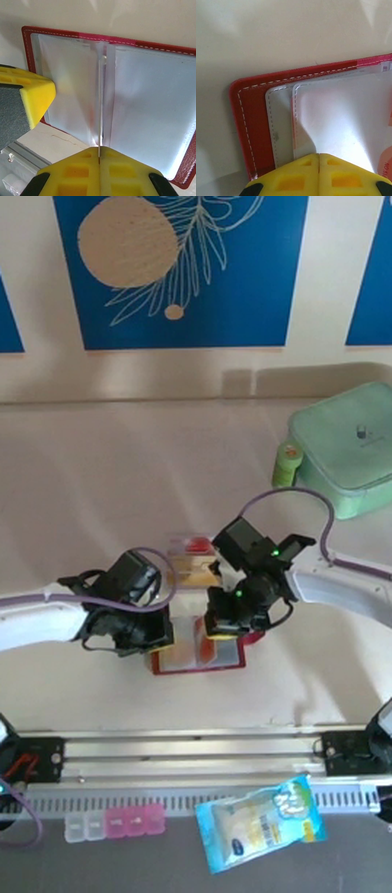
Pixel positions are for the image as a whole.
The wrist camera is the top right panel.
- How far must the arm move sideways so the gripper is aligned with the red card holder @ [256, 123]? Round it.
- 1 in to the left
